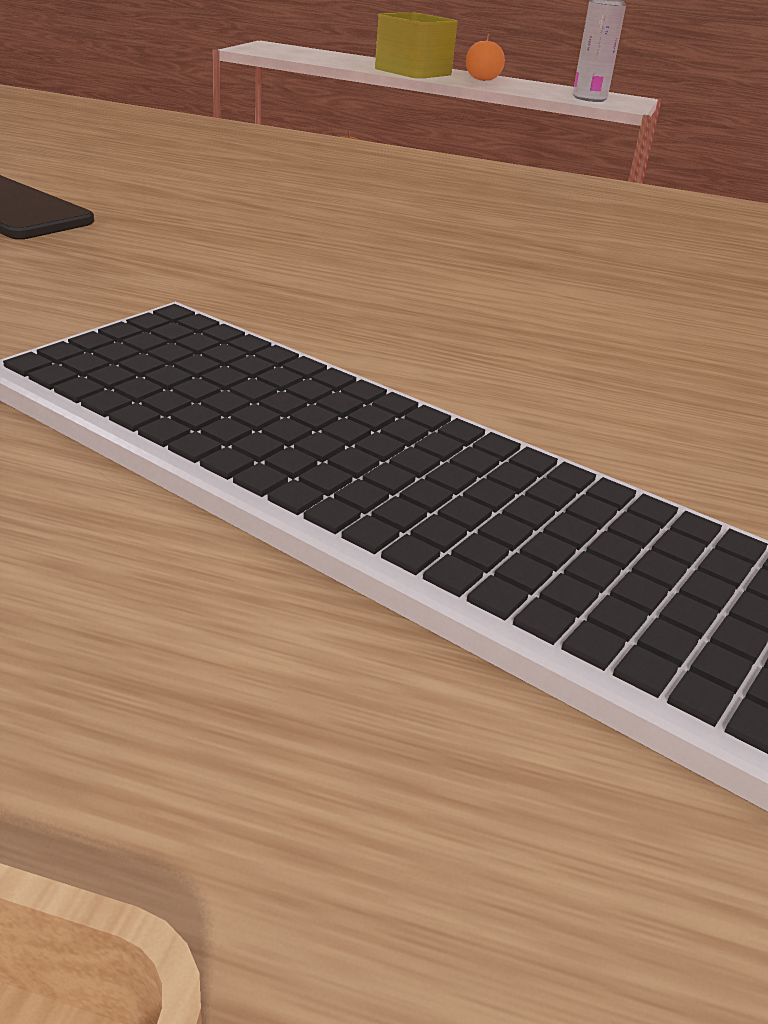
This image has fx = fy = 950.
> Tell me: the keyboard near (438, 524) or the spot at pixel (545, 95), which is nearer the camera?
In this photo, of the keyboard near (438, 524) and the spot at pixel (545, 95), the one closer to the camera is the keyboard near (438, 524).
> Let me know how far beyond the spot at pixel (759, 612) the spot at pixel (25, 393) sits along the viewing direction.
The front-to-back separation from the spot at pixel (759, 612) back to the spot at pixel (25, 393) is 10.0 centimeters.
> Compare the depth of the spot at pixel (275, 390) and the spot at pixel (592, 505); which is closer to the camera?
Of the two, the spot at pixel (275, 390) and the spot at pixel (592, 505), the one nearest the camera is the spot at pixel (592, 505).
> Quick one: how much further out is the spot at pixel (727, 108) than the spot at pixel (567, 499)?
The offset in depth of the spot at pixel (727, 108) relative to the spot at pixel (567, 499) is 241.2 centimeters.
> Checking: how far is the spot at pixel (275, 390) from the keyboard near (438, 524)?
Measured point to point, the spot at pixel (275, 390) and the keyboard near (438, 524) are 13.0 centimeters apart.
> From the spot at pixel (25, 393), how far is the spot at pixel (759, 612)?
In the real scene, the spot at pixel (25, 393) and the spot at pixel (759, 612) are separated by 33.1 centimeters, point to point.
